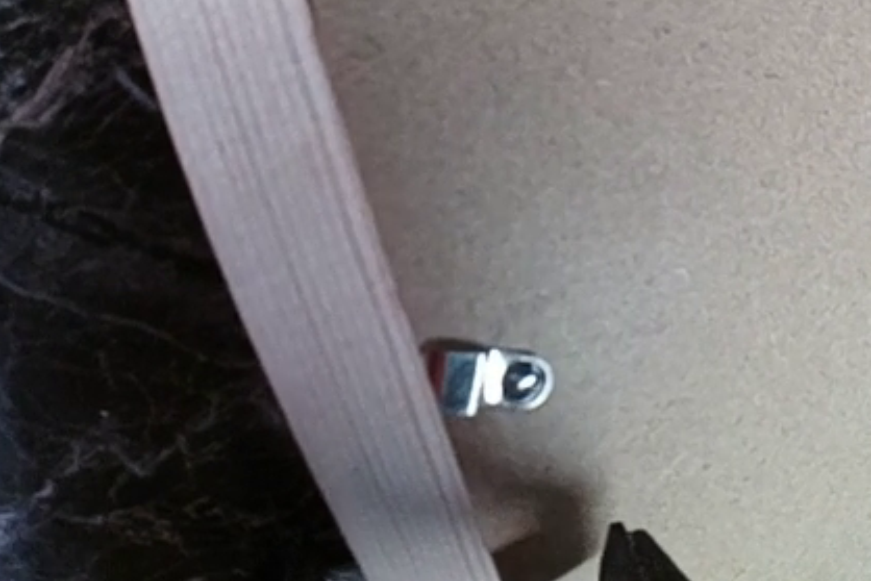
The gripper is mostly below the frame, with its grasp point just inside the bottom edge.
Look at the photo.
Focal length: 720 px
(1) What planar nudge makes the fingers point straight at the brown backing board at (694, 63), in centimetres?
Solution: Right 3.1 cm and up 6.5 cm
(2) Q: lateral offset of the small metal turn clip from the end effector's fingertips. I need it in centimetres.
Solution: Right 0.3 cm
(3) remaining end effector advance to the brown backing board, in centimetres?
Solution: 3.0 cm
(4) How far must you still advance to be level with the small metal turn clip, in centimetres?
Solution: 1.2 cm
(5) Homework: given the wrist camera view, must the robot's hand move up or down to point directly at the small metal turn clip?
Solution: Up
